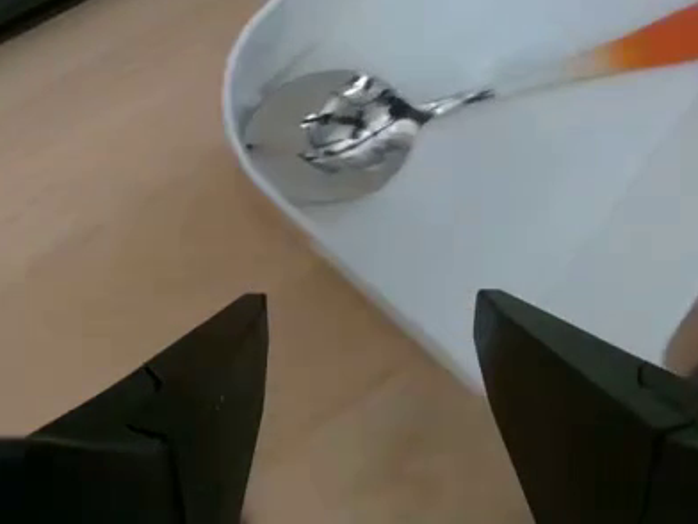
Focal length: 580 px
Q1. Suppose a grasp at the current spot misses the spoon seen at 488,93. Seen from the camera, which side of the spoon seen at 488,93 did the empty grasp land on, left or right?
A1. left

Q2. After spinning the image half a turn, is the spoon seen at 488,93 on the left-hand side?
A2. yes

